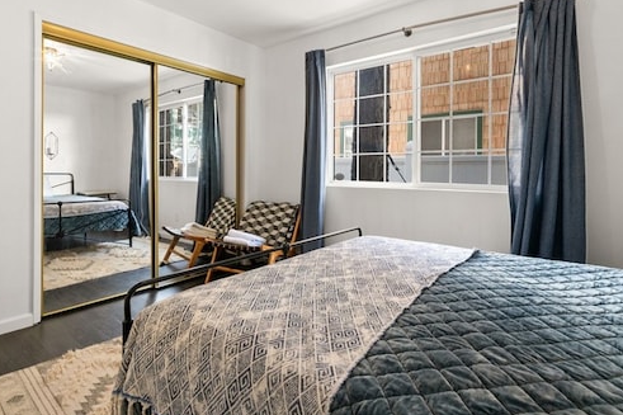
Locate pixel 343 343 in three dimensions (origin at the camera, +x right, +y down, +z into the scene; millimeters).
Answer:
(84, 363, 981)

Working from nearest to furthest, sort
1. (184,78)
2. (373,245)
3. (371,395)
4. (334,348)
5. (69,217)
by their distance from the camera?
(371,395) < (334,348) < (373,245) < (69,217) < (184,78)

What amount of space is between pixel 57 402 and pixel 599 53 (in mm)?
3647

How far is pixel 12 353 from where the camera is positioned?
2.15m

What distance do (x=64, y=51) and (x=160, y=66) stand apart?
0.77m

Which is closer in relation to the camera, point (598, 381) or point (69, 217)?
point (598, 381)

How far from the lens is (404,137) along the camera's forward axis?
3.35m

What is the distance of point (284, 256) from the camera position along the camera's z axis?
143 inches

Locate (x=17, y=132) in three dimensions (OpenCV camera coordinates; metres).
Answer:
(-2.00, -0.51, 2.39)

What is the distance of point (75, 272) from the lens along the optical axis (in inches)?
116

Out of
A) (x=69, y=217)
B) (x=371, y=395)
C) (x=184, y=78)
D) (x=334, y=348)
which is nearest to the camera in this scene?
(x=371, y=395)

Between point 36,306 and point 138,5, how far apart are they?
99.7 inches

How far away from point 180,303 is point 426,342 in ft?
2.61

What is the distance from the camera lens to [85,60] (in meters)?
2.79

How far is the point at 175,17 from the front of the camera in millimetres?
3304

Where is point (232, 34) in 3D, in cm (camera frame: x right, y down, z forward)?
(-86, -188, 382)

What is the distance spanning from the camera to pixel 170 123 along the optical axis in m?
3.42

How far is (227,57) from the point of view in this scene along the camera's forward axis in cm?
381

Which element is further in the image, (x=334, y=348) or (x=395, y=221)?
(x=395, y=221)

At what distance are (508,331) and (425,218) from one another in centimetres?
210

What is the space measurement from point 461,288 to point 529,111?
166 centimetres

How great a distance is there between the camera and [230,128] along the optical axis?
4.02 metres

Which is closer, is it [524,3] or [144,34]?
[524,3]
